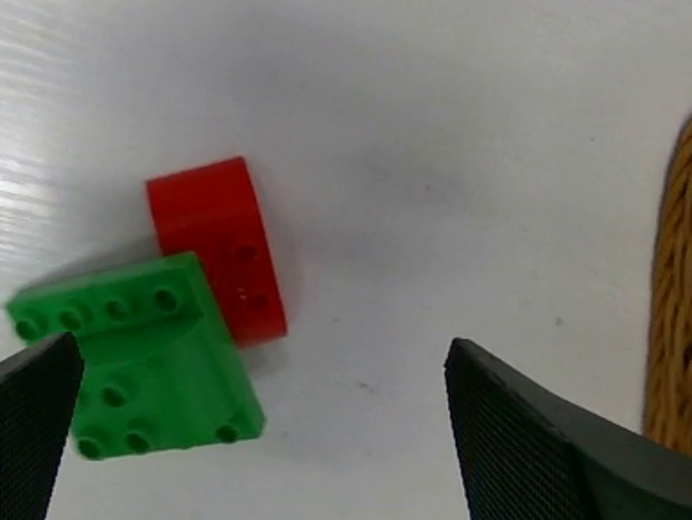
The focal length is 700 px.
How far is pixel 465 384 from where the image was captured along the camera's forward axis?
0.447 feet

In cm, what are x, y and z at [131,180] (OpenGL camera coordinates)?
(-6.6, 2.4, -21.1)

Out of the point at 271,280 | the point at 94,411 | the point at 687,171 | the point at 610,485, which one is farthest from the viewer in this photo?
the point at 687,171

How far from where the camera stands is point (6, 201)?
203mm

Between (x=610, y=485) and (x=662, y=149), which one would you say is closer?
(x=610, y=485)

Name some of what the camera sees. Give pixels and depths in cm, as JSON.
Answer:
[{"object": "green lego", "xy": [149, 370], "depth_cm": 19.0}]

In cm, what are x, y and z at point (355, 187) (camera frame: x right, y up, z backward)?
(0.3, 2.4, -23.1)

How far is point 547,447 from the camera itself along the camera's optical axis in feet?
0.314

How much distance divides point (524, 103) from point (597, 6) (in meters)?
0.037

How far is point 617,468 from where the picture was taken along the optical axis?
84mm

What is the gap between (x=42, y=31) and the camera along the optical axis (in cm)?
19.0

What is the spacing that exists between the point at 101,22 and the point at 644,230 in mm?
200

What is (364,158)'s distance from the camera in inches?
8.97

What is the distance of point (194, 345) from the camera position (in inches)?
7.67

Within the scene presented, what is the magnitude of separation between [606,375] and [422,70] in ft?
0.479

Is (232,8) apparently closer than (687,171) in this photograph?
Yes

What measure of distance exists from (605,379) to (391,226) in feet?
0.378

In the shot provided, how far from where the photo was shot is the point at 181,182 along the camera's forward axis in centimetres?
20.7
